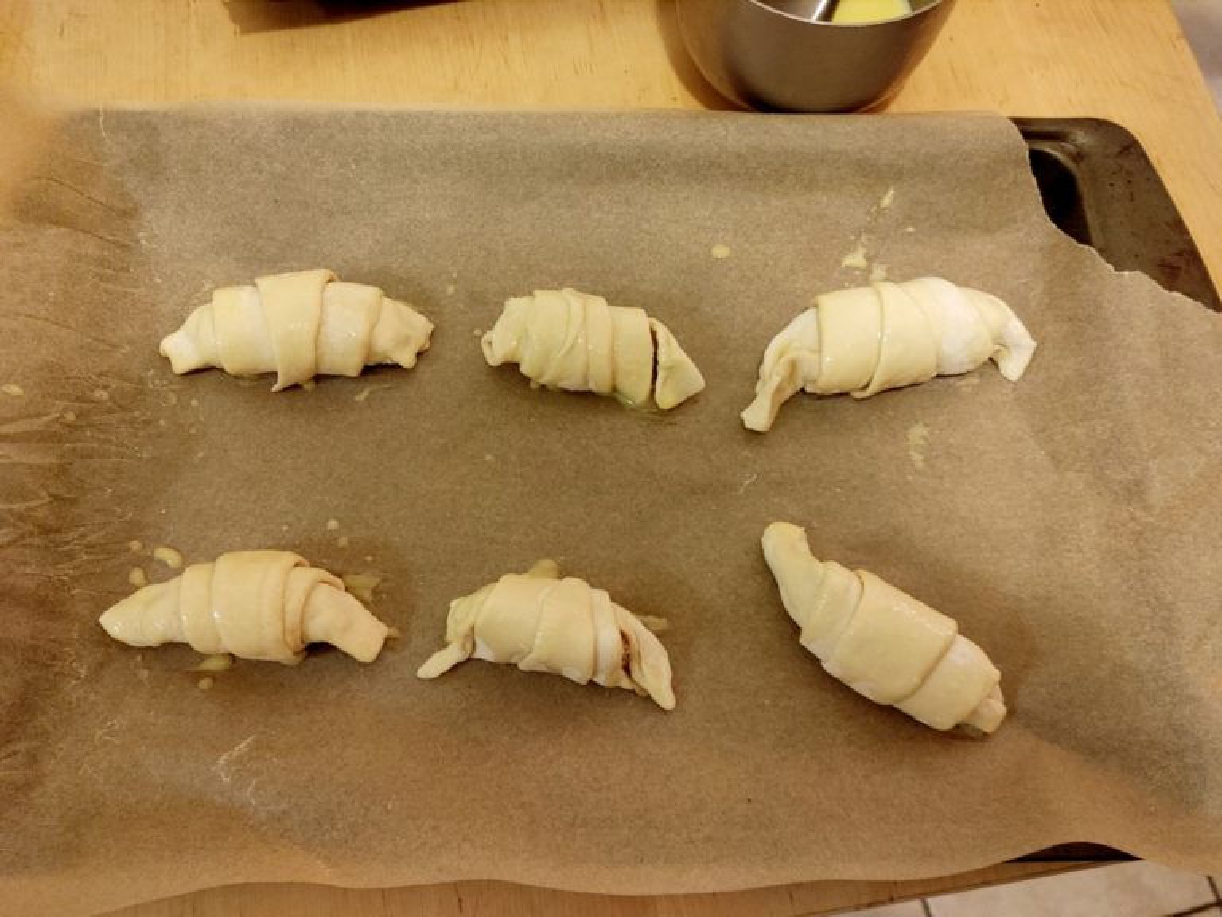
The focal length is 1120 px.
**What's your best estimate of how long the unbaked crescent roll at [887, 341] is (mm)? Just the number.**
100

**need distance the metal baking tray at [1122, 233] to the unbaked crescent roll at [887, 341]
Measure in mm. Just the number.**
115

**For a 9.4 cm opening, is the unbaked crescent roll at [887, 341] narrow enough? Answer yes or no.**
yes

